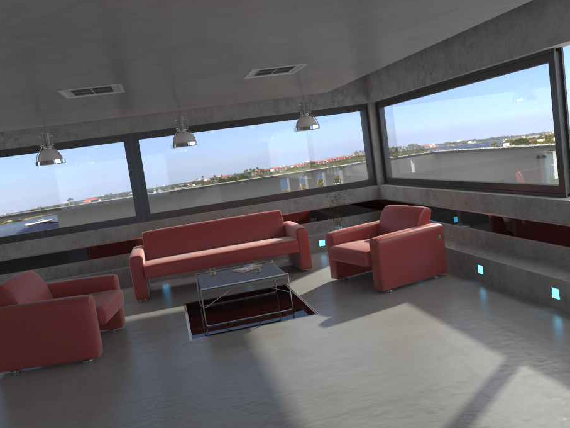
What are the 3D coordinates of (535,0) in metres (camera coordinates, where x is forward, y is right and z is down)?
(5.47, 2.46, -2.09)

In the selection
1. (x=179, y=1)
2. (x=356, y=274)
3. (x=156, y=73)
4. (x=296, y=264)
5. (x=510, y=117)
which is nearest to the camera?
(x=179, y=1)

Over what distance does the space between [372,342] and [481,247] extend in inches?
103

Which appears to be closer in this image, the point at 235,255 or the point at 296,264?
the point at 235,255

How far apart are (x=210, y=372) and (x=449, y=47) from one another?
16.4 ft

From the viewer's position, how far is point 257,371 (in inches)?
188

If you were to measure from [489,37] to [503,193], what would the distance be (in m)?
1.81

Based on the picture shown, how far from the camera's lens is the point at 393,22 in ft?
13.4

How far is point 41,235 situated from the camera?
29.8 feet

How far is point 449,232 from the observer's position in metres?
7.91

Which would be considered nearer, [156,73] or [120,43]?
[120,43]

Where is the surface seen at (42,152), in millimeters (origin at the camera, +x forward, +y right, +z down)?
(7380, -3221, -822)

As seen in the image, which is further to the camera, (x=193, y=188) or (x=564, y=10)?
(x=193, y=188)

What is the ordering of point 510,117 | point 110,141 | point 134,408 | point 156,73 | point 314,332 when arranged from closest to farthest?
point 134,408
point 156,73
point 314,332
point 510,117
point 110,141

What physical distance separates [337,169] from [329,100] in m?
1.25

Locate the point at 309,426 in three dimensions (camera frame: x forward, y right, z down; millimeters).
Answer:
(3729, 163, 1415)

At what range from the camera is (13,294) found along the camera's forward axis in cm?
569

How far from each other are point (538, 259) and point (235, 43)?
4.07 meters

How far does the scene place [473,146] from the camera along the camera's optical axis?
7290 mm

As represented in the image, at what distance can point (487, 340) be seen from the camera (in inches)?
188

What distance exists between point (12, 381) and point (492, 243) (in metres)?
5.54

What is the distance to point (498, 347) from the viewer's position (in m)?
4.60

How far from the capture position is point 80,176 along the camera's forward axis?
921 cm
